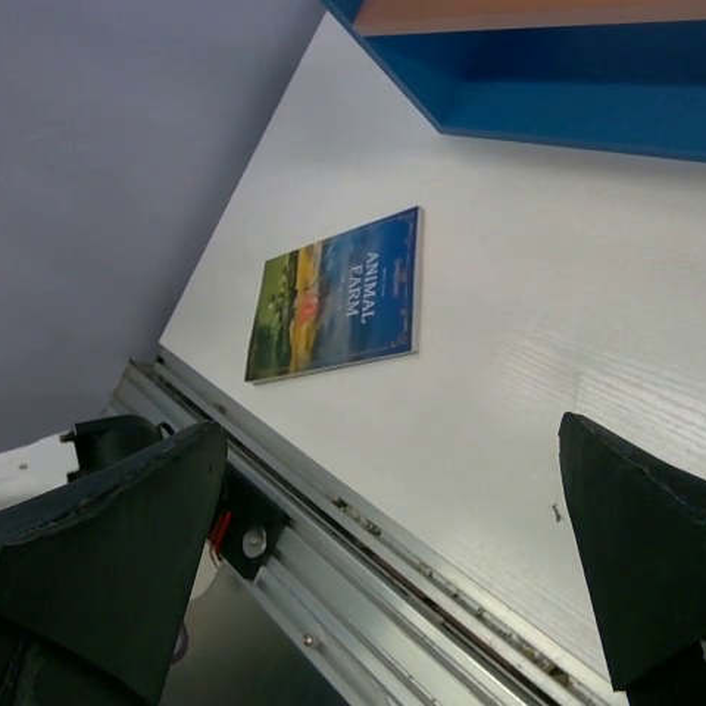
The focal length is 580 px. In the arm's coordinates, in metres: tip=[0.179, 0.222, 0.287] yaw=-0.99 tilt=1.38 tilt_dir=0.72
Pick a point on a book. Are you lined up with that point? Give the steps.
Book: pixel (337, 305)
Going straight down, the gripper lands at: (660, 547)
Gap right in the picture ≈ -0.242 m
Gap up in the picture ≈ 0.238 m
Picture right, in the arm's axes = (cos(yaw), sin(yaw)) = (cos(-0.99), sin(-0.99)) = (0.549, -0.836)
Picture up, in the arm's axes = (-sin(yaw), cos(yaw)) = (0.836, 0.549)
Move = gap right * picture right + gap up * picture up = -0.242 * (0.549, -0.836) + 0.238 * (0.836, 0.549) = (0.066, 0.333) m
New position = tip + move = (0.179, 0.222) + (0.066, 0.333) = (0.245, 0.555) m
Length of the move = sqrt(0.066^2 + 0.333^2) = 0.339 m
Lined up (within 0.02 m)? 0.339 >= 0.02, so no
